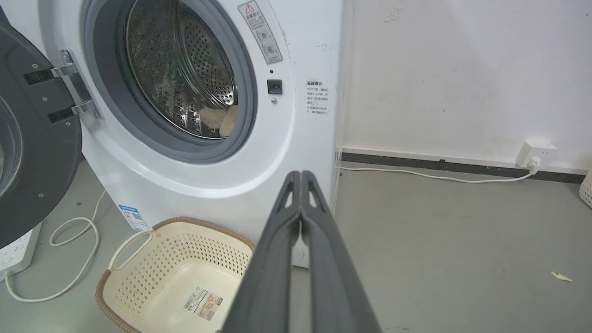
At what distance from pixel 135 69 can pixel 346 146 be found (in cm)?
74.4

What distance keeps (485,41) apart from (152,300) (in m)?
1.148

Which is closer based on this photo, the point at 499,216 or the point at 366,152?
the point at 499,216

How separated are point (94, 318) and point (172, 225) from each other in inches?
11.50

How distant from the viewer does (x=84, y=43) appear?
387mm

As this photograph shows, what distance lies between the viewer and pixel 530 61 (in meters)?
0.632

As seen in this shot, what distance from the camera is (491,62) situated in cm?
65.9

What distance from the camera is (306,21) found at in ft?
0.875

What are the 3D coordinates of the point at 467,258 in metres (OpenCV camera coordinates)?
(0.476, 0.256, 0.602)

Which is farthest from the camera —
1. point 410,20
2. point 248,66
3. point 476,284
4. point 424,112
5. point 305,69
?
point 424,112

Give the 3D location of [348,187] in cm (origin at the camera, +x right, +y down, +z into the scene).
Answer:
(20.8, 8.5, 86.7)

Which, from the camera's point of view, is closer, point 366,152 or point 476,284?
point 476,284

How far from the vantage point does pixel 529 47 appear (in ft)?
2.014

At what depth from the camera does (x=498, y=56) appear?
647mm

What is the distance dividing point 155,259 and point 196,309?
16.2cm

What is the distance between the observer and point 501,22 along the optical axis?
600 millimetres

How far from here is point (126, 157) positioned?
522 millimetres
